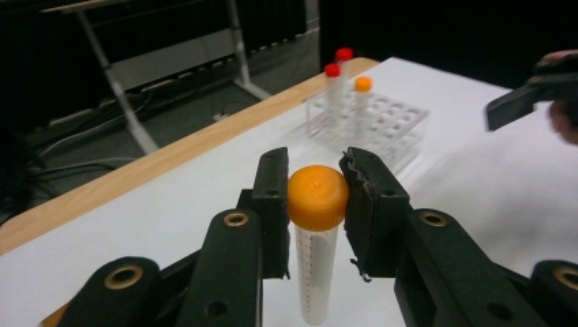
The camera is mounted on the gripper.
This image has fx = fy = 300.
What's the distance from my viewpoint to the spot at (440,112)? 0.518 m
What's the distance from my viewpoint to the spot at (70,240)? 0.365 m
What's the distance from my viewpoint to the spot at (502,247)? 0.313 m
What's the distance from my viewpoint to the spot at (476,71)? 0.992 m
